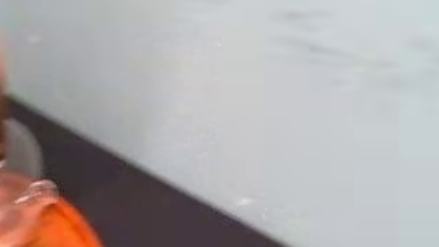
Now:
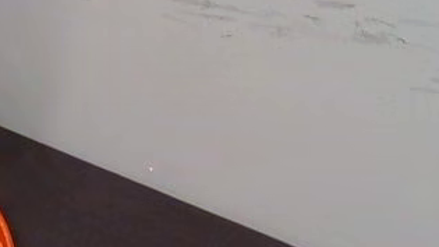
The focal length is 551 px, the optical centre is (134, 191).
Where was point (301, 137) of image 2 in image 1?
[408, 189]
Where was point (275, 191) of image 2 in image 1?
[374, 240]
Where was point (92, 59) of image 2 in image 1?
[195, 90]
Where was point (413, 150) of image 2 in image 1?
out of view
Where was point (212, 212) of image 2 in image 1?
out of view
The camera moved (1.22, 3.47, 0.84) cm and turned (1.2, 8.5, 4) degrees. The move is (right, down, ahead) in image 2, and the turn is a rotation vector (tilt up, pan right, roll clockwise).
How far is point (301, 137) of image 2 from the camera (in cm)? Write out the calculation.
In image 1: (408, 189)
Lens distortion: small
Without the rotation = (408, 189) rotated by (-1.2, -8.5, -4) degrees = (312, 185)
Disparity in y = 185 - 137 = 48 px
Pixels from centre = 185 - 191 = -6 px
Depth = (focal length · move down - pixels from centre · move ahead) / disparity = (551 · 3.47 - (-6) · 0.84) / 48 = (1911.97 - (-5.04)) / 48 = 1917.01 / 48 = 39.9 cm
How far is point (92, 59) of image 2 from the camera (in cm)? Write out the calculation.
In image 1: (195, 90)
Lens distortion: small
Without the rotation = (195, 90) rotated by (-1.2, -8.5, -4) degrees = (106, 101)
Disparity in y = 101 - 59 = 42 px
Pixels from centre = 101 - 191 = -90 px
Depth = (focal length · move down - pixels from centre · move ahead) / disparity = (551 · 3.47 - (-90) · 0.84) / 42 = (1911.97 - (-75.6)) / 42 = 1987.57 / 42 = 47.3 cm
